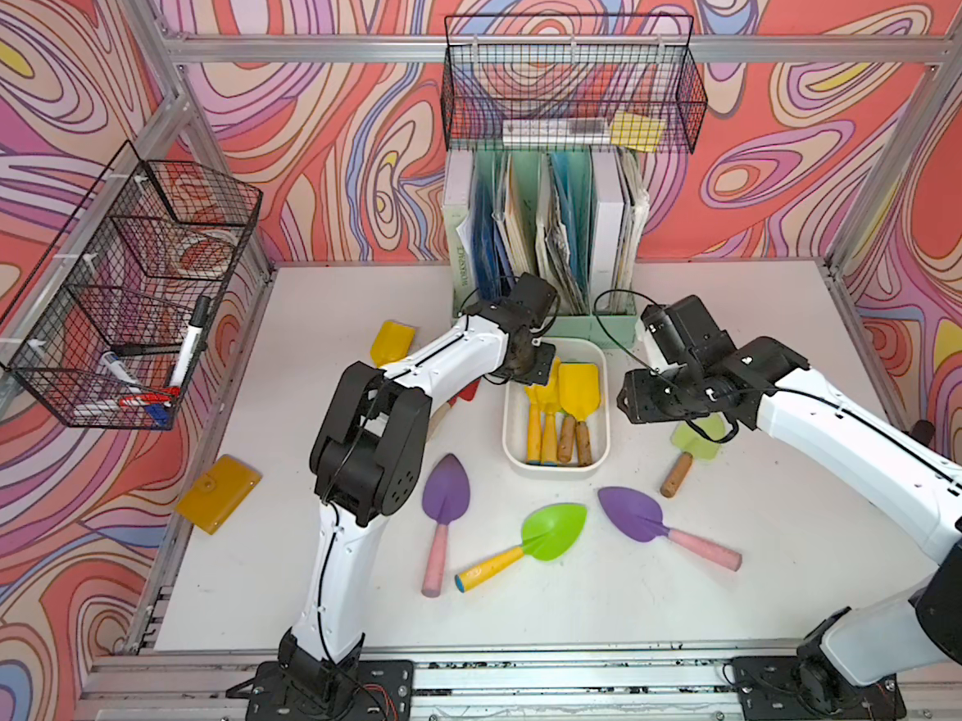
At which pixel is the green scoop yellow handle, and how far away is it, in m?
(548, 533), 0.878 m
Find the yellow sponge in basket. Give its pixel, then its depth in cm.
(631, 129), 92.7 cm
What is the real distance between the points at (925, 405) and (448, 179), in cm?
88.2
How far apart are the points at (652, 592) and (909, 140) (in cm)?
85.9
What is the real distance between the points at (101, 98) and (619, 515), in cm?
92.4
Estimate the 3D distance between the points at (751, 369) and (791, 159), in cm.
68.0
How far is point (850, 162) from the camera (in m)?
1.10
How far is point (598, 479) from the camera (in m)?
0.94
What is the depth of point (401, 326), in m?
1.10
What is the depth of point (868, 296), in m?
1.18
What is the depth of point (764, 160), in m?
1.09
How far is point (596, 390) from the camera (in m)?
1.00
